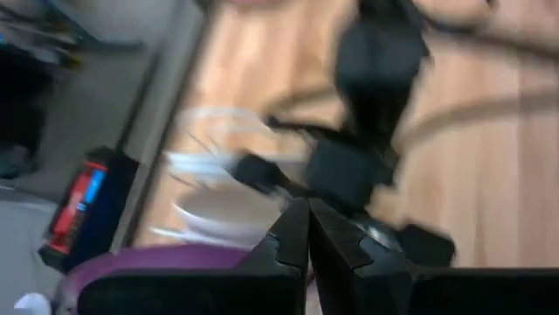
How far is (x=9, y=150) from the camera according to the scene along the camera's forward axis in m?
1.79

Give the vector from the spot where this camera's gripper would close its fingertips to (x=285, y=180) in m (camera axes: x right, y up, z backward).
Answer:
(-0.007, 0.001, -0.139)

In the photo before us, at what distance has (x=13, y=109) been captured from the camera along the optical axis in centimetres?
183.4

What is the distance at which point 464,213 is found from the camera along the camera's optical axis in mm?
382

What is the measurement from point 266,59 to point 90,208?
3.384ft

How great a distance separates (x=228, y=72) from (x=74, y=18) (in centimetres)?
193.7

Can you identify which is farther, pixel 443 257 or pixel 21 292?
pixel 21 292

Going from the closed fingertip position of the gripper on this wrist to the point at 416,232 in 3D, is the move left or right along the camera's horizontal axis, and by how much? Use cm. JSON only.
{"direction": "right", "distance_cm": 8.7}

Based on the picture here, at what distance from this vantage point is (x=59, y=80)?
2079mm

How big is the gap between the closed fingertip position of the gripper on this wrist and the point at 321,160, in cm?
7.4

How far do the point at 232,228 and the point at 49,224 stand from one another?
4.331 feet

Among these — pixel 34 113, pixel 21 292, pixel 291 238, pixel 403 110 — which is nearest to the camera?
pixel 291 238

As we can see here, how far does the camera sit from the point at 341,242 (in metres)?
0.07

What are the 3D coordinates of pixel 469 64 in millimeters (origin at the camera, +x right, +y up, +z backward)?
(298, 152, -445)

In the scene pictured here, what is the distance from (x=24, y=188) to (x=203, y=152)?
6.774 ft

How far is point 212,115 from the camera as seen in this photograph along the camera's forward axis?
21.82 inches

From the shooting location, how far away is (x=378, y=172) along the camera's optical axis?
0.17m

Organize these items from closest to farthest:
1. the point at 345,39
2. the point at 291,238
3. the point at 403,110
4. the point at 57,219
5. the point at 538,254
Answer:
the point at 291,238 < the point at 345,39 < the point at 403,110 < the point at 538,254 < the point at 57,219

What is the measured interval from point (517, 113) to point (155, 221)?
0.61 metres

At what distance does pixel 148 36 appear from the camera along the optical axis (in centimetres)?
201.1

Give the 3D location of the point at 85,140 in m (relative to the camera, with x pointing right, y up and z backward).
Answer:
(-1.307, 0.130, -1.861)

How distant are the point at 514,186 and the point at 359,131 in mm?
293

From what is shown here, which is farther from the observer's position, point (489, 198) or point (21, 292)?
point (21, 292)

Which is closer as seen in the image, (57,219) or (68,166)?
(57,219)

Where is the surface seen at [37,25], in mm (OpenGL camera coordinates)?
(-1954, 1073, -2244)

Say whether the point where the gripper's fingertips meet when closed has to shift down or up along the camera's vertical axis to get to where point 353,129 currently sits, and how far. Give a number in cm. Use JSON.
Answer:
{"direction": "up", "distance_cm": 4.5}

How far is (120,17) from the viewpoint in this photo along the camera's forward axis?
2.17 m
